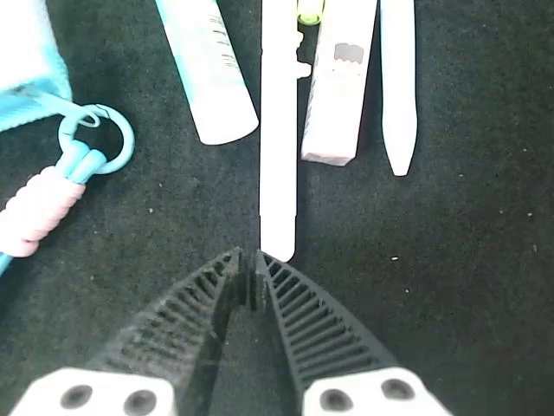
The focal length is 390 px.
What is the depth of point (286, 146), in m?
0.141
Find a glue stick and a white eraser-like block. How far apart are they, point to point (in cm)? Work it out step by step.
Glue stick: at (208, 69), depth: about 13.6 cm
White eraser-like block: at (340, 86), depth: about 13.7 cm
Offset in the image plane: about 4.6 cm
Depth offset = 13.7 - 13.6 = 0.1 cm
Straight-line distance = sqrt(offset in the image plane^2 + depth offset^2) = sqrt(4.6^2 + 0.1^2) = 4.6 cm
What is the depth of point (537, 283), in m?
0.142
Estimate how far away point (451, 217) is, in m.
0.145
